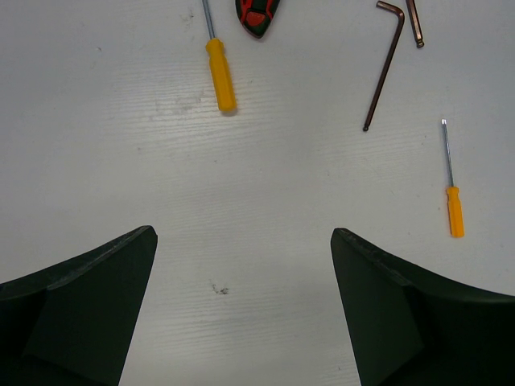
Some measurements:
**Question:** Seen from the wrist camera, if the smaller orange screwdriver at x=453, y=192 were carried over to a box held by the gripper, which way would the smaller orange screwdriver at x=453, y=192 move, left or right?
**Answer:** left

**Question:** If y increases upward from the bottom of the image, is the y of the red-and-black handle at x=256, y=14 minus the y of the smaller orange screwdriver at x=453, y=192 positive or negative?
**Answer:** positive

**Question:** Which of the red-and-black handle at x=256, y=14 or the smaller orange screwdriver at x=453, y=192 survives longer if the picture is cropped downward from its top?
**Answer:** the smaller orange screwdriver

**Question:** Spin the picture half a turn in its own plane. Which side of the smaller orange screwdriver at x=453, y=192 is the red-and-black handle at x=256, y=14 on then, left or right?
**Answer:** right

